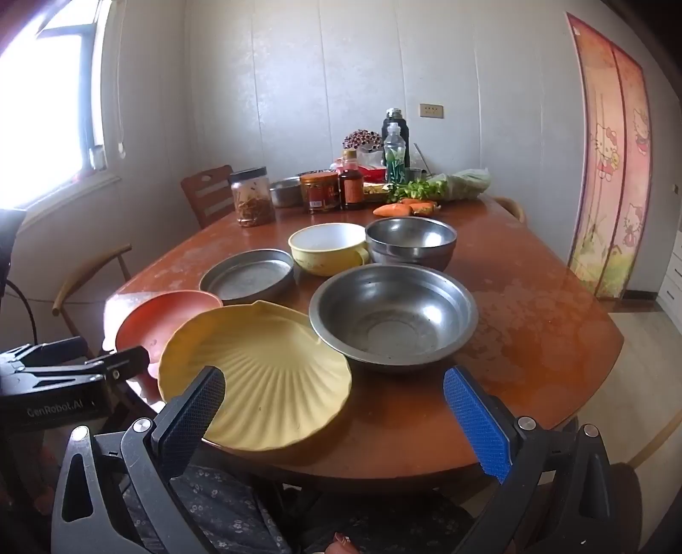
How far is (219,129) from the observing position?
4.123 ft

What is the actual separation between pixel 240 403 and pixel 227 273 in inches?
10.21

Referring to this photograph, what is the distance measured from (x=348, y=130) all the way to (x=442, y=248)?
1.203 m

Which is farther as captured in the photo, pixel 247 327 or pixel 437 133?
pixel 437 133

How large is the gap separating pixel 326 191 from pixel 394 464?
594 millimetres

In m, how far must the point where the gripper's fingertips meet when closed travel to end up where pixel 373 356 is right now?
0.049

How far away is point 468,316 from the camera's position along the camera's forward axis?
19.9 cm

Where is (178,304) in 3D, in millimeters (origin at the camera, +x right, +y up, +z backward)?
(-206, -17, -300)

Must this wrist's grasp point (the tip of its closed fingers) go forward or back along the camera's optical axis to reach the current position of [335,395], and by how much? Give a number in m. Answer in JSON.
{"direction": "forward", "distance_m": 0.052}

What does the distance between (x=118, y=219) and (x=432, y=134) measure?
1.596m

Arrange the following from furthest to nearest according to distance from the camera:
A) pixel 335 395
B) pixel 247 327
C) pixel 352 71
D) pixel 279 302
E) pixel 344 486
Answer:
pixel 352 71 > pixel 279 302 > pixel 247 327 > pixel 335 395 > pixel 344 486

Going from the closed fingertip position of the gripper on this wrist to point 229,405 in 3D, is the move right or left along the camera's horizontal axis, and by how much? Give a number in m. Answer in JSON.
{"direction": "left", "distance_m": 0.081}

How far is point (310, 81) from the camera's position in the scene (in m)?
1.052

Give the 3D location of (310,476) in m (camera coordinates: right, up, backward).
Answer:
(-0.017, -0.122, -0.142)

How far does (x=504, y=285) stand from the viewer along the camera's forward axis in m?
0.305

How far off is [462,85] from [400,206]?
1062mm

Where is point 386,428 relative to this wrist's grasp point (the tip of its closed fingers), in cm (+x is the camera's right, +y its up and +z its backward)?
(3.5, -6.1, -3.8)

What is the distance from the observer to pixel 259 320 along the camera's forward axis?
0.801ft

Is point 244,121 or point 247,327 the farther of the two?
point 244,121

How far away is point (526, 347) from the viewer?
0.690 ft

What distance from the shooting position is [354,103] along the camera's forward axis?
109.2 cm

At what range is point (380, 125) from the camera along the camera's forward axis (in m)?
1.137

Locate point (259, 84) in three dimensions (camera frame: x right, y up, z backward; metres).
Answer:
(-0.425, 1.153, -1.081)

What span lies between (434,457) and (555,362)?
16.1 centimetres

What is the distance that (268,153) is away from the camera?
131.2cm

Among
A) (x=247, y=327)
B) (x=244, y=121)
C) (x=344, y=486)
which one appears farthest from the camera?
(x=244, y=121)
